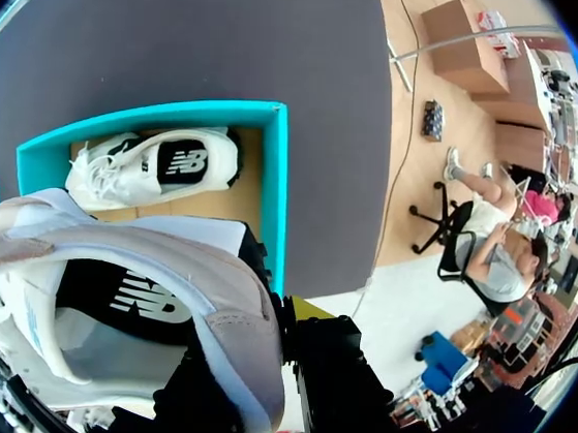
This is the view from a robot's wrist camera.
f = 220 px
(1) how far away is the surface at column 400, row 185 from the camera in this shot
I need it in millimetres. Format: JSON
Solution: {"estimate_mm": 1294}
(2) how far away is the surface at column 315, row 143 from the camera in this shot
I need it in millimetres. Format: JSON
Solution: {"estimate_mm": 336}
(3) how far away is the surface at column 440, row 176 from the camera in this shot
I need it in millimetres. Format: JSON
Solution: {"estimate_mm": 1360}
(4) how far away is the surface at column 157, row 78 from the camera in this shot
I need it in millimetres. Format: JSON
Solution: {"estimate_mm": 244}
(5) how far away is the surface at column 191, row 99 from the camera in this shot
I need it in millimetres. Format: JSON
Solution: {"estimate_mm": 271}
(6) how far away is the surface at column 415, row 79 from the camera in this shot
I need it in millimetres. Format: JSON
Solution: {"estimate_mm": 1080}
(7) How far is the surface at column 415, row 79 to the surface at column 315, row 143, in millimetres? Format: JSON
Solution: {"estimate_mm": 1370}
